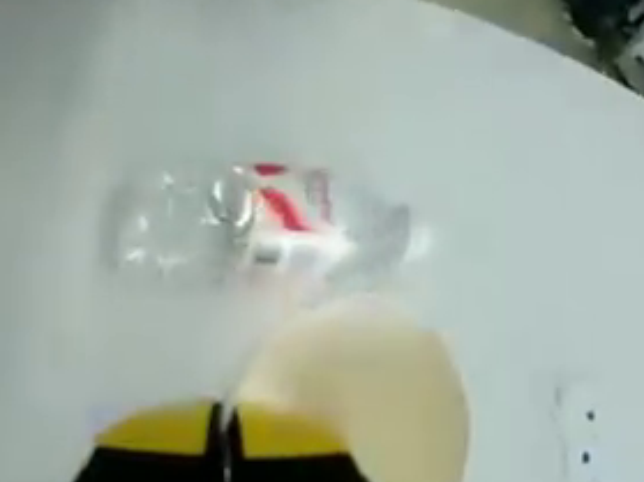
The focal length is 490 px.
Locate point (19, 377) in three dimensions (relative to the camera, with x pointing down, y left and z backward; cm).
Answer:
(7.1, 14.2, -19.5)

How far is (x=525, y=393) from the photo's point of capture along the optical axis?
12.02 inches

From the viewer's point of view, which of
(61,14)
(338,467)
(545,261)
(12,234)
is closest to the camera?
(338,467)

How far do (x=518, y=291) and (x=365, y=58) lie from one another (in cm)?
24.0

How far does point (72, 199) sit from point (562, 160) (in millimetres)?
457

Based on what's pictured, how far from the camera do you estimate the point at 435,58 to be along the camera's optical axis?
463 millimetres

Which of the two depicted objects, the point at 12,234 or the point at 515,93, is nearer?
the point at 12,234

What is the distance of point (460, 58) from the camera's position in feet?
1.59

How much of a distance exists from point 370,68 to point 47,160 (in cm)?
28.3

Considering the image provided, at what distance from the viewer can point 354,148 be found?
13.86 inches

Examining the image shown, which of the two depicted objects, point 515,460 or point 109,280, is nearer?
point 109,280

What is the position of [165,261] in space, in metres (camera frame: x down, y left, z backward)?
(0.011, 0.079, -0.238)

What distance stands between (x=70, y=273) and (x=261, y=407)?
0.549 ft

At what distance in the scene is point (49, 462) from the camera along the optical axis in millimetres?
183

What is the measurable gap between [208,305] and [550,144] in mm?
400

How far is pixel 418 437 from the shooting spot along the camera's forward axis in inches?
4.19

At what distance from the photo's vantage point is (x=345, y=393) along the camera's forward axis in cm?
11.2

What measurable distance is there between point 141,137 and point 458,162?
0.25 meters

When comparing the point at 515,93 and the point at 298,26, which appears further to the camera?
the point at 515,93

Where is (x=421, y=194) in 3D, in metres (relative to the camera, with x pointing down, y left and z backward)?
(-0.033, -0.075, -0.355)

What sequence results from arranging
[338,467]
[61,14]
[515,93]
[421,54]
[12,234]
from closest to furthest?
[338,467] < [12,234] < [61,14] < [421,54] < [515,93]

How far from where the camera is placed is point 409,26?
0.48 m

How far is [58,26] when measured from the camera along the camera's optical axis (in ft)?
1.01
